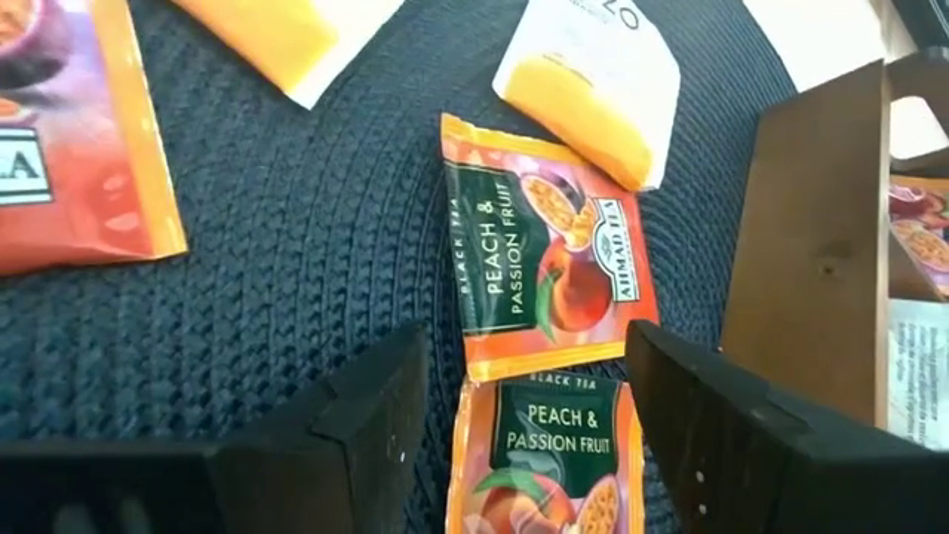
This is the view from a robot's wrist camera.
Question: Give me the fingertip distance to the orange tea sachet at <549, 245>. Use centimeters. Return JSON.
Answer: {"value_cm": 3.3}

